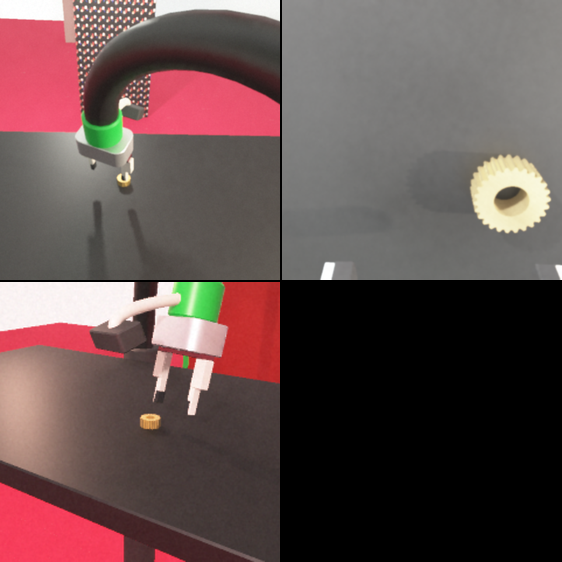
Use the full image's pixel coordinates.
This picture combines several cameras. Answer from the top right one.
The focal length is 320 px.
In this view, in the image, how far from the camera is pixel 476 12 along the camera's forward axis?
0.107 meters

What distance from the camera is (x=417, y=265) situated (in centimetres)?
14.5

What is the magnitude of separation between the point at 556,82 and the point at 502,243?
0.071 m

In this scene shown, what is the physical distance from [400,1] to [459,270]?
0.115 meters

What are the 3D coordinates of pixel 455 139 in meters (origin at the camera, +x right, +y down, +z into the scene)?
(0.013, 0.000, 0.123)

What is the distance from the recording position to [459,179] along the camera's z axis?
0.423ft

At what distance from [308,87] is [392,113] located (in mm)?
33

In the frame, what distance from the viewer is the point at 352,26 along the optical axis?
110 millimetres

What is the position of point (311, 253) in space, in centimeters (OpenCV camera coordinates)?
(-5.2, 5.3, 14.5)

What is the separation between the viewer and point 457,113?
0.120m

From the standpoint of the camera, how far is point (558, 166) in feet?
0.410

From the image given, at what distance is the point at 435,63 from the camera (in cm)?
11.4

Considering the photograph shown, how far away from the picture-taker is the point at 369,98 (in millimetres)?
119

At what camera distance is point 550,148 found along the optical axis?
0.123m

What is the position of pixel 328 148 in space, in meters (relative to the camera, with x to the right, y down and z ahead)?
(-0.038, 0.004, 0.127)

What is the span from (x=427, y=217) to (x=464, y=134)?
0.040m
